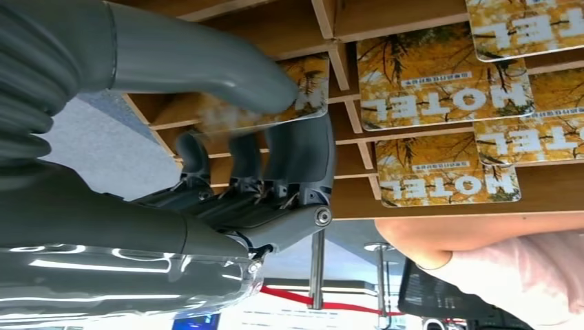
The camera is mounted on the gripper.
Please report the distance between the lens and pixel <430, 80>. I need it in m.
0.119
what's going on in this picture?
an upside-down view shows a dark robot hand holding a card by a wooden rack of hotel cards, with a person's arm nearby.
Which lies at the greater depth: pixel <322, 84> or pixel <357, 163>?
pixel <357, 163>
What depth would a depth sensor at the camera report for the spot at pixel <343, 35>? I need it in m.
0.118
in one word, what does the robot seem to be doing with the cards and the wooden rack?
sorting
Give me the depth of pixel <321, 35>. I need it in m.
0.123
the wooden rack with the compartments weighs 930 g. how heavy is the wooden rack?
the wooden rack weighs 930 g.
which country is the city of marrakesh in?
marrakesh is in morocco.
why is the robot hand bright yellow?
it's not yellow, the robot hand is dark grey.
